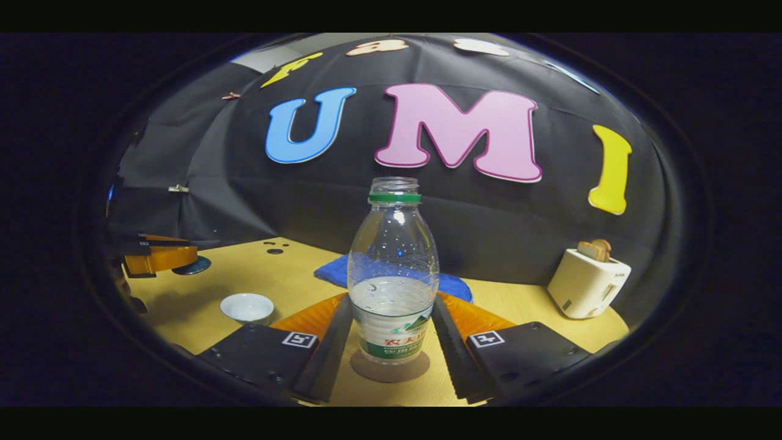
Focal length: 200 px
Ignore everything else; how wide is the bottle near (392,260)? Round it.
Approx. 6 centimetres
